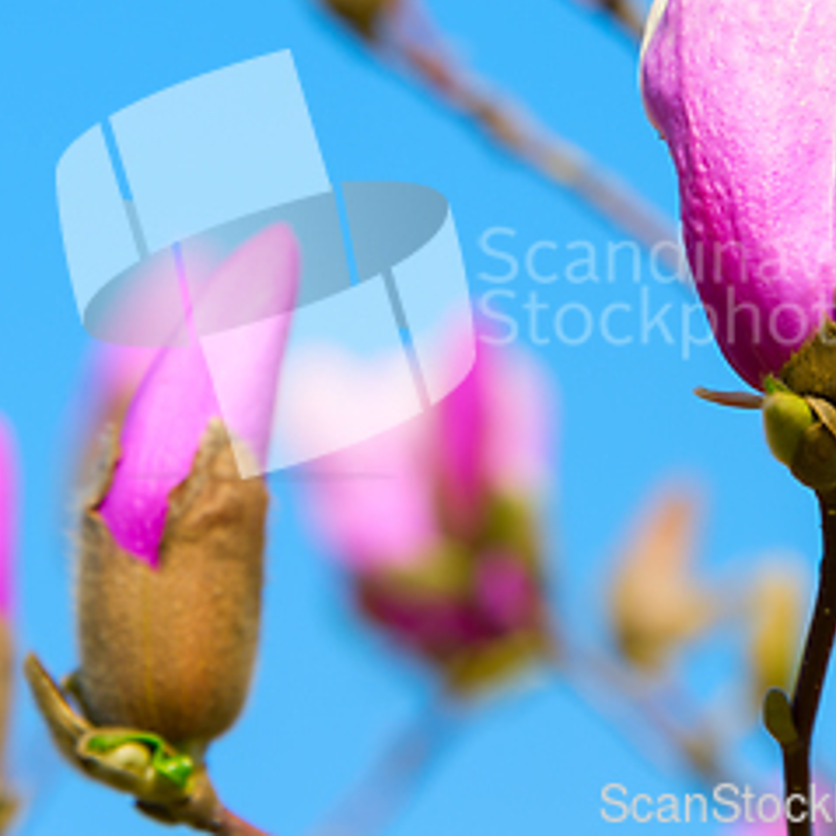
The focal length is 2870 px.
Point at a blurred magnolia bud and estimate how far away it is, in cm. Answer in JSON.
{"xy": [183, 522], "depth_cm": 33.2}
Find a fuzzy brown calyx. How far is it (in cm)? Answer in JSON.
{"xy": [176, 606], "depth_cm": 33.4}
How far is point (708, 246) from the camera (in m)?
0.292
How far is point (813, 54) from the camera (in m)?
0.287
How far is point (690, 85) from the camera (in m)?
0.291
